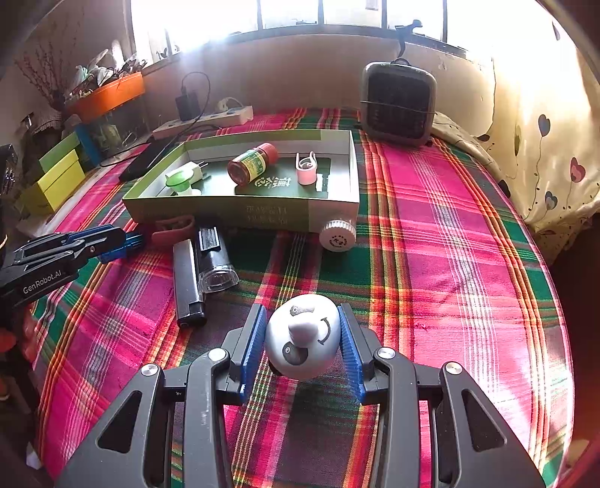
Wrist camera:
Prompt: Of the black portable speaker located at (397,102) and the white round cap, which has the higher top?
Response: The black portable speaker.

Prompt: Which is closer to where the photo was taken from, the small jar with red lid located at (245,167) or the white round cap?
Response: The white round cap.

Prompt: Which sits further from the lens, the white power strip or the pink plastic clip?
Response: The white power strip.

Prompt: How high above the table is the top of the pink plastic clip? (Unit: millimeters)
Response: 21mm.

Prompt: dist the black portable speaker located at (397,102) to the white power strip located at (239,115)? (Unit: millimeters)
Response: 309mm.

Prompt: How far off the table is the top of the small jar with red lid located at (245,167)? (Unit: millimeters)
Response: 33mm.

